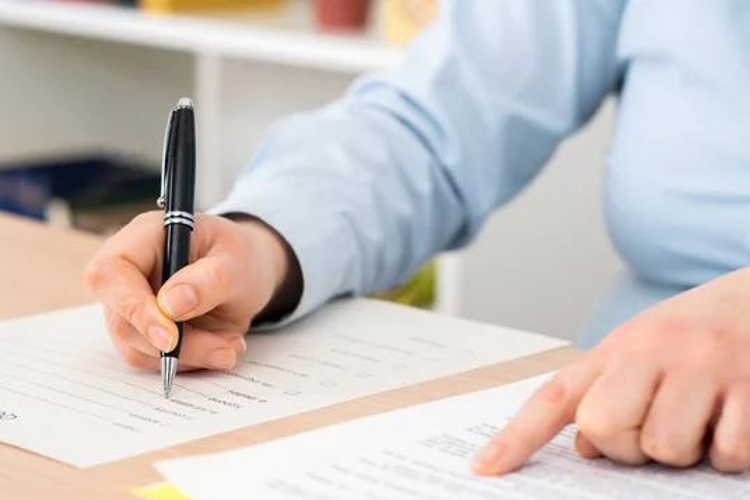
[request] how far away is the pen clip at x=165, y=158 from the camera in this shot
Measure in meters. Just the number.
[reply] 0.893
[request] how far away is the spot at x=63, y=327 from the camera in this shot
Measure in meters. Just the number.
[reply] 0.934
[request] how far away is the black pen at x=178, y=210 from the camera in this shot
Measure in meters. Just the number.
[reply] 0.884
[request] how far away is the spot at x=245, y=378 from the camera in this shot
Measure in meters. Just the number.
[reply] 0.865
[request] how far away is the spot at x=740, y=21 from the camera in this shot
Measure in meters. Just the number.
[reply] 1.052
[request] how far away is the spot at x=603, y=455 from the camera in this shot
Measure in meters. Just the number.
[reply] 0.768
